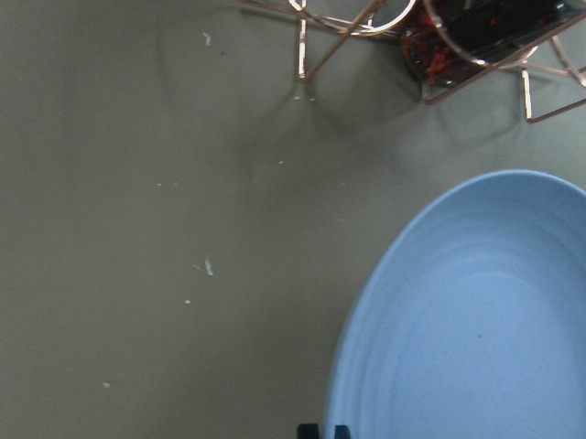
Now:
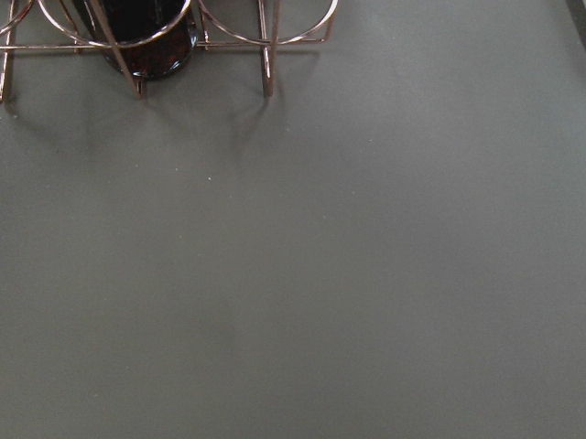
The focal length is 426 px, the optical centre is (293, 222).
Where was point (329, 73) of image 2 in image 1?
[565, 108]
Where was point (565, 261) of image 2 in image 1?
out of view
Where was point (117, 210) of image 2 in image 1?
[406, 216]
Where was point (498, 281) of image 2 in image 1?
out of view
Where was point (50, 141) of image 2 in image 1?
[347, 133]
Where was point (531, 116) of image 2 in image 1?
out of view
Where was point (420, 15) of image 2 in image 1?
out of view
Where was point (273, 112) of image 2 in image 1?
[525, 138]
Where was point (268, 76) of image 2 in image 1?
[527, 102]
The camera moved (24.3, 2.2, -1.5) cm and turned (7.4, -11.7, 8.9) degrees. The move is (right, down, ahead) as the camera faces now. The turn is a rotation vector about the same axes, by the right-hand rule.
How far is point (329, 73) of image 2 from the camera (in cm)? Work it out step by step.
Match in image 1: (565, 108)
Lens distortion: small
Corrected for the turn = (565, 108) rotated by (-7.4, 11.7, -8.9) degrees = (673, 99)
Shift in x = 673 − 329 = 344 px
Pixels from centre = 673 − 293 = 380 px
Depth = (focal length × move right − pixels from centre × move ahead) ÷ shift = (426 × 24.3 − 380 × (-1.5)) ÷ 344 = (10351.8 − (-570)) ÷ 344 = 10921.8 ÷ 344 = 31.7 cm
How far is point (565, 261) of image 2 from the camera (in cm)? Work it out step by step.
Match in image 1: out of view, so can't triangulate
Depth by eye ≈ 29.3 cm
